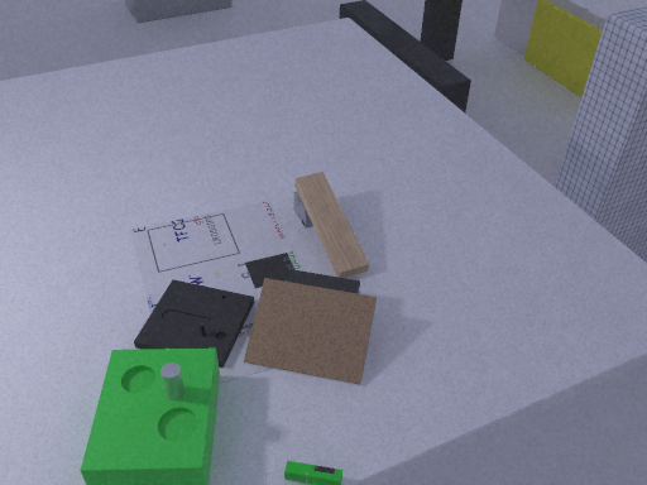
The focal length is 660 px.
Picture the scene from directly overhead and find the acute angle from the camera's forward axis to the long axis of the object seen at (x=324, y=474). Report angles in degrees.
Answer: roughly 81 degrees
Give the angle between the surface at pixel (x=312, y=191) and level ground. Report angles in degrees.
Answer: roughly 16 degrees
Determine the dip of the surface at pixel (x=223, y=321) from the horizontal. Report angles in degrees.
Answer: roughly 0 degrees
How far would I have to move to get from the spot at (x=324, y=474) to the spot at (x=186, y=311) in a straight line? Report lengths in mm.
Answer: roughly 309 mm
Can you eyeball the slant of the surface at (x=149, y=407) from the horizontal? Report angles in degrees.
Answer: roughly 0 degrees
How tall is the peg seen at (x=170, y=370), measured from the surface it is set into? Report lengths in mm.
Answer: roughly 43 mm
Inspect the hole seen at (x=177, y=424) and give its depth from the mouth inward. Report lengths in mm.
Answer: roughly 8 mm
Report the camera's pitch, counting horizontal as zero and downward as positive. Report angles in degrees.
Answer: roughly 42 degrees
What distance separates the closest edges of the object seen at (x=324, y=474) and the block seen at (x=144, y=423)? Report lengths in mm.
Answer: roughly 85 mm
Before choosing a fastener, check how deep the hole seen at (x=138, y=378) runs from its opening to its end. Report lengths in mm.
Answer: roughly 9 mm
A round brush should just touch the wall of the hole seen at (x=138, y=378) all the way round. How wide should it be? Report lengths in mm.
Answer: roughly 40 mm
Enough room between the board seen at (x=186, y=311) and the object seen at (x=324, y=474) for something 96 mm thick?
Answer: yes
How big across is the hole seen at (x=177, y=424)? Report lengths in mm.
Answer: roughly 43 mm
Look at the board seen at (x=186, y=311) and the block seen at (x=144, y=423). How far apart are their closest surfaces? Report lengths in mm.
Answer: roughly 13 mm
